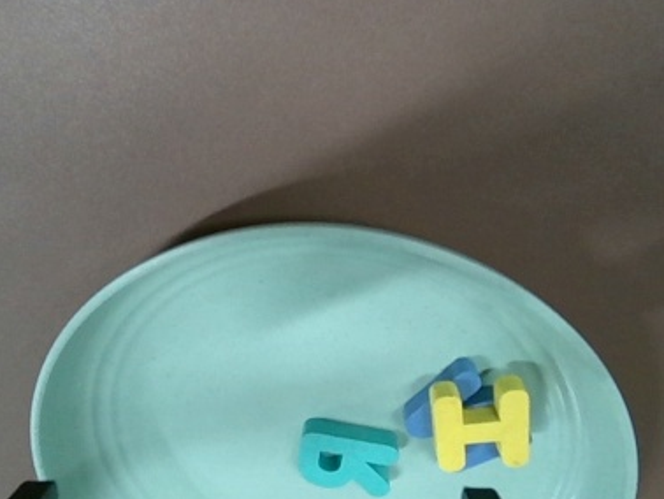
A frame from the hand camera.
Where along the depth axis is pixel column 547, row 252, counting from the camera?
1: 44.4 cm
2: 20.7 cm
2
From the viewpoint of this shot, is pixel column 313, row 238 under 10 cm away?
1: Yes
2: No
2
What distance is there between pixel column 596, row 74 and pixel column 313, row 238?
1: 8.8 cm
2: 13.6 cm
1
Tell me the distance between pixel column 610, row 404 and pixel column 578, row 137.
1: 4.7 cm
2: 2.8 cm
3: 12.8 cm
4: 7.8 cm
4
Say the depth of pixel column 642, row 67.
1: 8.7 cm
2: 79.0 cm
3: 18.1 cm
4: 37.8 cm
3
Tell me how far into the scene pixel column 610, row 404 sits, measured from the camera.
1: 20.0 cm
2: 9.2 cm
1
